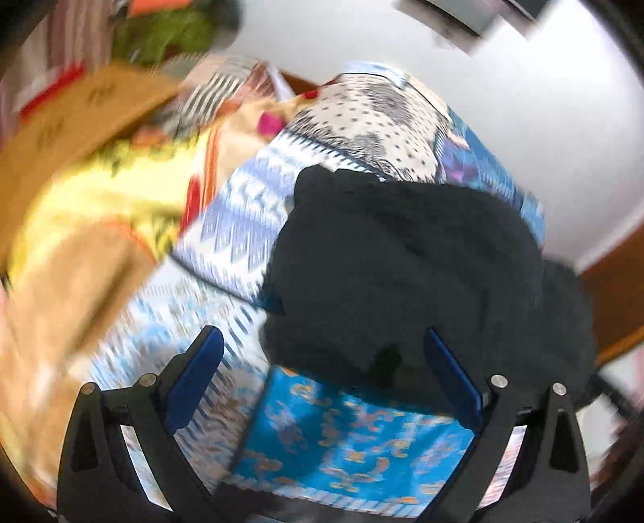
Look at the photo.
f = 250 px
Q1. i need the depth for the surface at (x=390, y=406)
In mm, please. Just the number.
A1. 164

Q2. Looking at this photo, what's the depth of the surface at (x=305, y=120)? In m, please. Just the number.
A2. 0.296

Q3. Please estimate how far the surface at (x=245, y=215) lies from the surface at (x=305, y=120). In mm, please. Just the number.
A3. 177

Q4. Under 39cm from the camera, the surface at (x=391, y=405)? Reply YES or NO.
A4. YES

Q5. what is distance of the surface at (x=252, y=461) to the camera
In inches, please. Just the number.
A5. 4.6

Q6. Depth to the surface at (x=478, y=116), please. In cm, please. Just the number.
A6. 89.6

